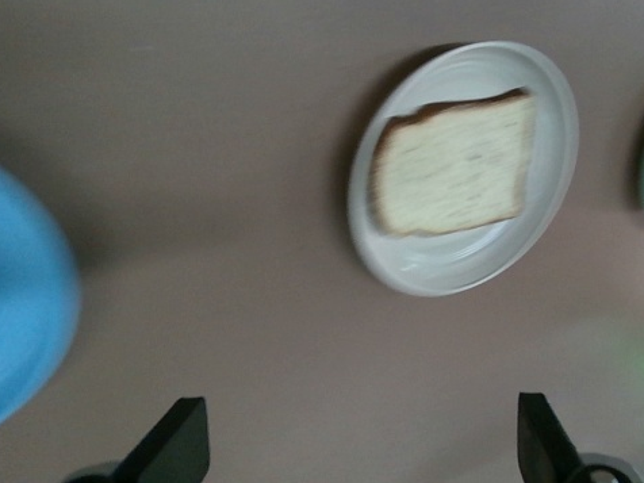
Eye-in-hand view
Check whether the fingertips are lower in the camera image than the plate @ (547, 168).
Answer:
yes
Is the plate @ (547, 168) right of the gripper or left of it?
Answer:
right
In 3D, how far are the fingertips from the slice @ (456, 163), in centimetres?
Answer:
around 25 cm
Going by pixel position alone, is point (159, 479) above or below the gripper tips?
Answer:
below
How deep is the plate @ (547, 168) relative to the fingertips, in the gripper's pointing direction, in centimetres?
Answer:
around 28 cm
